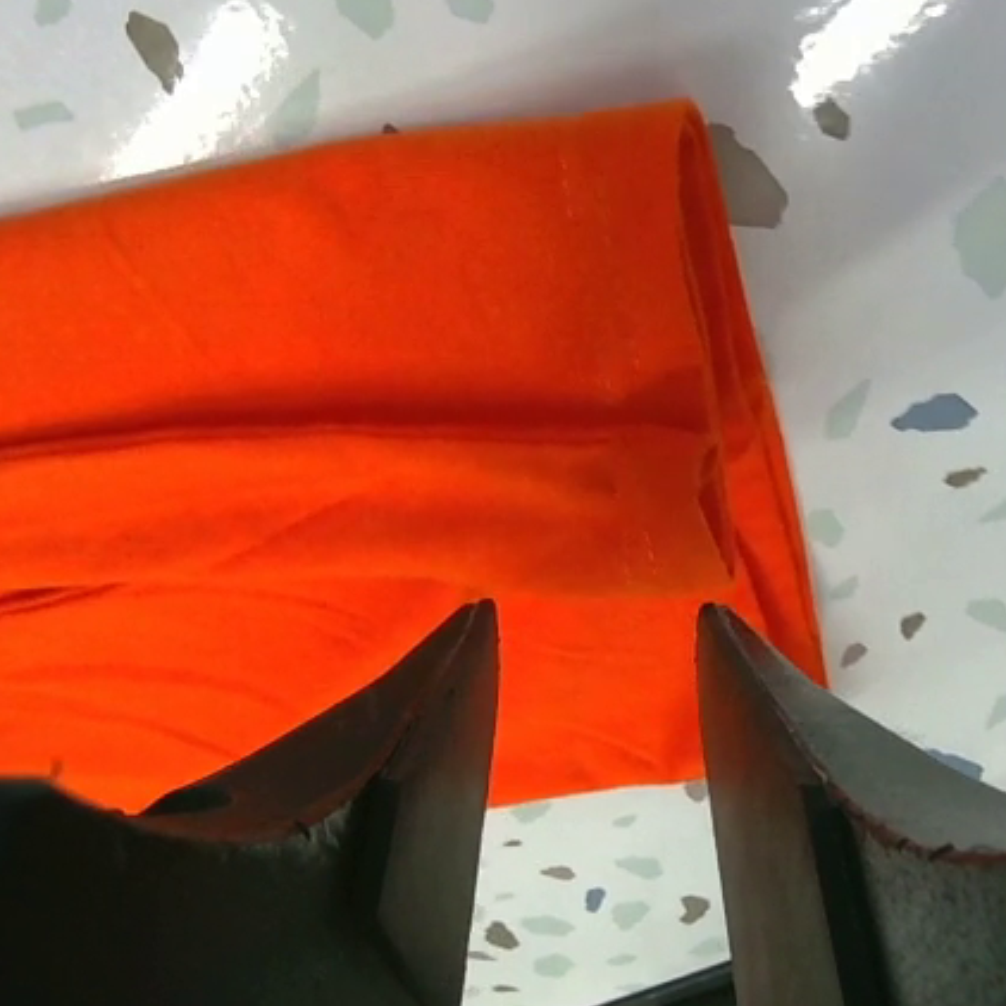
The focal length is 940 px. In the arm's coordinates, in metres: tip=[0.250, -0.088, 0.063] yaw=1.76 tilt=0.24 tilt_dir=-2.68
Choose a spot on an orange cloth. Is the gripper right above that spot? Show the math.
Orange cloth: at (172, 446)
Spot straight below the gripper: (609, 486)
Error right in the image: about -0.089 m
Error up in the image: about 0.002 m
Image right, in the arm's axes = (cos(yaw), sin(yaw)) = (cos(1.76), sin(1.76)) = (-0.188, 0.982)
Image up, in the arm's axes = (-sin(yaw), cos(yaw)) = (-0.982, -0.188)
Move = error right * image right + error up * image up = -0.089 * (-0.188, 0.982) + 0.002 * (-0.982, -0.188) = (0.015, -0.088) m
Goal = tip + move = (0.250, -0.088) + (0.015, -0.088) = (0.265, -0.176) m
Distance to move = sqrt(0.015^2 + (-0.088)^2) = 0.089 m
Lined up (within 0.02 m)? 0.089 >= 0.02, so no
